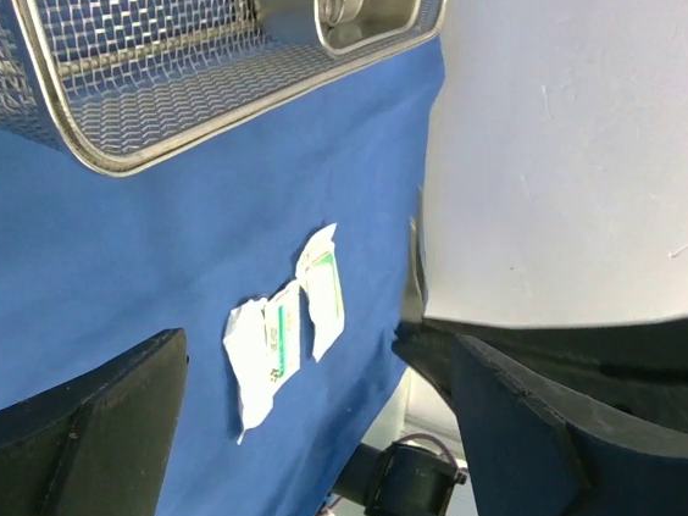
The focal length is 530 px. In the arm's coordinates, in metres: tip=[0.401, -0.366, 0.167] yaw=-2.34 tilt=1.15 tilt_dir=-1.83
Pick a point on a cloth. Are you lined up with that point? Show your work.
Cloth: at (3, 264)
Spot straight below the gripper: (10, 257)
Gap right in the picture ≈ -0.004 m
Gap up in the picture ≈ -0.002 m
Picture right, in the arm's axes = (cos(yaw), sin(yaw)) = (cos(-2.34), sin(-2.34)) = (-0.696, -0.718)
Picture up, in the arm's axes = (-sin(yaw), cos(yaw)) = (0.718, -0.696)
Move = gap right × picture right + gap up × picture up = -0.004 × (-0.696, -0.718) + (-0.002) × (0.718, -0.696) = (0.001, 0.004) m
Target = tip + move = (0.401, -0.366) + (0.001, 0.004) = (0.402, -0.362) m
Distance to move = √(0.001² + 0.004²) = 0.004 m
Lined up (within 0.02 m)? 0.004 < 0.02, so yes
